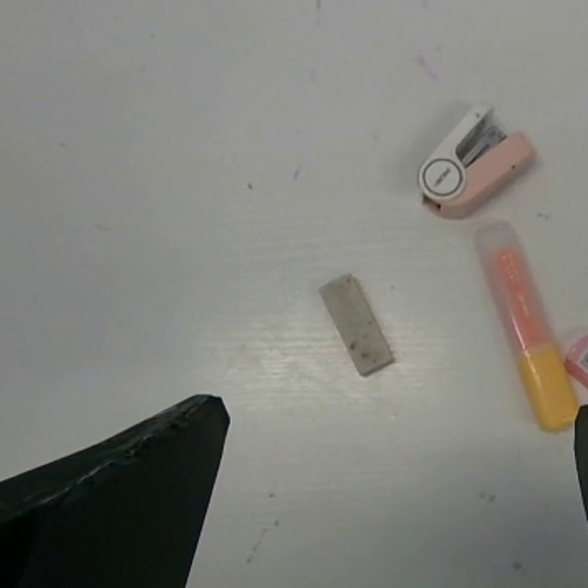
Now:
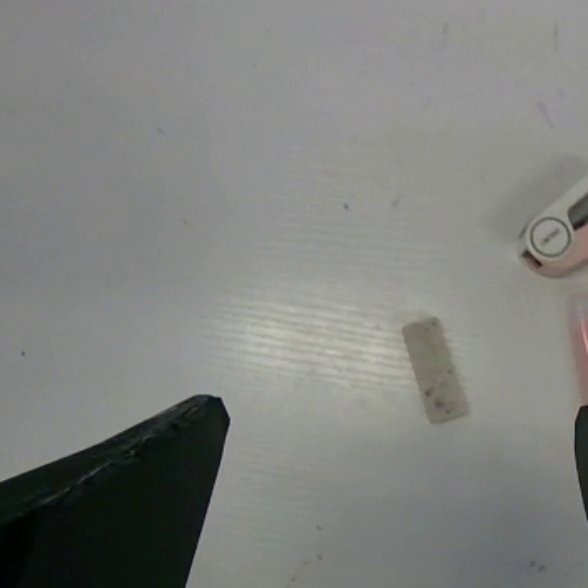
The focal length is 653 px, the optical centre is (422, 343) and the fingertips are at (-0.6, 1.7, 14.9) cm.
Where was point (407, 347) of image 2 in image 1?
[327, 307]
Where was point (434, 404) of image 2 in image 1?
[361, 356]
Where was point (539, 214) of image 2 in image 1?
[428, 158]
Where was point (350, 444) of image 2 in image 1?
[288, 410]
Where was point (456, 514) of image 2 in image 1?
[399, 459]
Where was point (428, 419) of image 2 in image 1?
[357, 372]
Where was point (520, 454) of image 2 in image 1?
[451, 391]
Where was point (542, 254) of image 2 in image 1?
[438, 195]
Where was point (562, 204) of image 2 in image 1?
[448, 144]
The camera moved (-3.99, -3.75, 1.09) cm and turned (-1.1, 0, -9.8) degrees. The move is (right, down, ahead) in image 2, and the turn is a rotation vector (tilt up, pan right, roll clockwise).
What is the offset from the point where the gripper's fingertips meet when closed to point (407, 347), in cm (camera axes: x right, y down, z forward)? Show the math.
Match in image 1: (327, 307)
Lens distortion: small
With the camera's turn undone = (327, 307) rotated by (1.1, 0, 9.8) degrees = (335, 279)
Parallax in x = 335 - 407 = -72 px
Pixels from centre = 335 - 422 = -87 px
Depth = (focal length · move right - pixels from centre · move ahead) / parallax = (653 · (-3.99) - (-87) · 1.09) / (-72) = (-2605.47 - (-94.83)) / (-72) = -2510.64 / (-72) = 34.9 cm
Right of the camera = (x - centre x) · depth / focal length = (407 - 422) · 34.9 / 653 = -0.8 cm
Down from the camera = (y - centre y) · depth / focal length = (347 - 343) · 34.9 / 653 = 0.2 cm
Offset = (right, down, depth) - fingertips = (-0.8, 0.2, 34.9) - (-0.6, 1.7, 14.9) = (-0.2, -1.5, 20.0) cm
Between the fingers? no
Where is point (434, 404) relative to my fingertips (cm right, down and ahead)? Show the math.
Match in image 1: (361, 356)
Lens distortion: small
With the camera's turn undone = (361, 356) rotated by (1.1, 0, 9.8) degrees = (361, 333)
Parallax in x = 361 - 434 = -73 px
Pixels from centre = 361 - 422 = -61 px
Depth = (focal length · move right - pixels from centre · move ahead) / parallax = (653 · (-3.99) - (-61) · 1.09) / (-73) = (-2605.47 - (-66.49)) / (-73) = -2538.98 / (-73) = 34.8 cm
Right of the camera = (x - centre x) · depth / focal length = (434 - 422) · 34.8 / 653 = 0.6 cm
Down from the camera = (y - centre y) · depth / focal length = (404 - 343) · 34.8 / 653 = 3.3 cm
Offset = (right, down, depth) - fingertips = (0.6, 3.3, 34.8) - (-0.6, 1.7, 14.9) = (1.2, 1.6, 19.9) cm
Between the fingers? no
